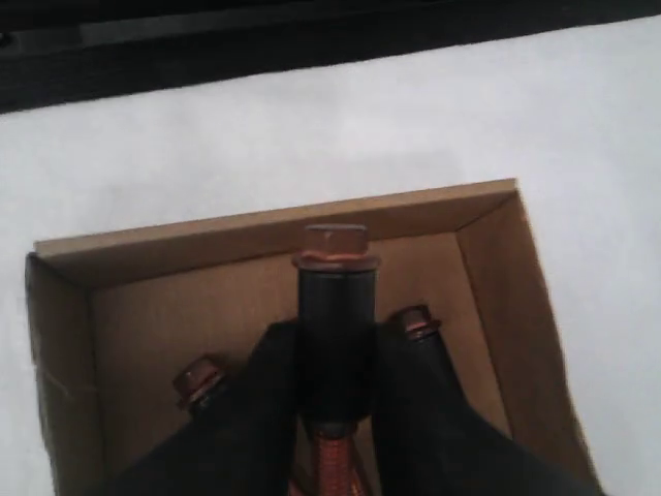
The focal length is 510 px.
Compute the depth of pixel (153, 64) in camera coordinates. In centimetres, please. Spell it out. twenty-six centimetres
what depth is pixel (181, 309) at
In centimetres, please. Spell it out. twenty-three centimetres
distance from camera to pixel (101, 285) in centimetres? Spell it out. twenty-two centimetres
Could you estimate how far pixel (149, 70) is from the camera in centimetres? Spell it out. twenty-six centimetres
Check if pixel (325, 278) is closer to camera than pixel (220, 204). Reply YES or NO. YES
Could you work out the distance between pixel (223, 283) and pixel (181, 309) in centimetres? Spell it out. two centimetres
